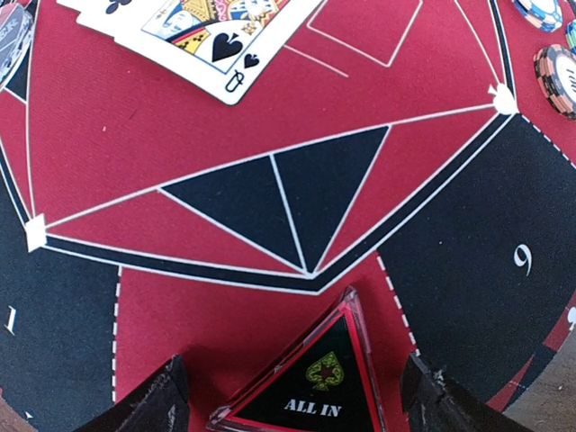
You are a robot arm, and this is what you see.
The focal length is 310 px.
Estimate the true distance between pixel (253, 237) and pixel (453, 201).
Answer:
about 0.071 m
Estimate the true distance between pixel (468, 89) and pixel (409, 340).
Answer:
about 0.100 m
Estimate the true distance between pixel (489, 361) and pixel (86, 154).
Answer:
about 0.178 m
